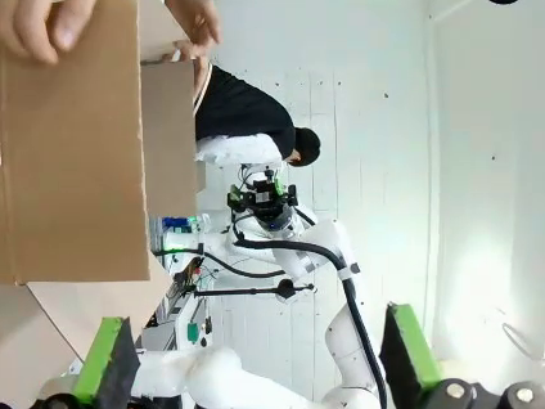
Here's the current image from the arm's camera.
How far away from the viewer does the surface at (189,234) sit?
2.00 meters

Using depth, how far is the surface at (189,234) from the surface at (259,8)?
1.77 meters

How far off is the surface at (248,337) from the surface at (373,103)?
1.86 meters

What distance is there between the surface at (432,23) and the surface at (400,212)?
1.31 meters

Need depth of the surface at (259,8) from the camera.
2.95 meters

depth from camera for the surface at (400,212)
3.10 meters

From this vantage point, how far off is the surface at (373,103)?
3.01 meters

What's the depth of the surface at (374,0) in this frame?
2.89 meters

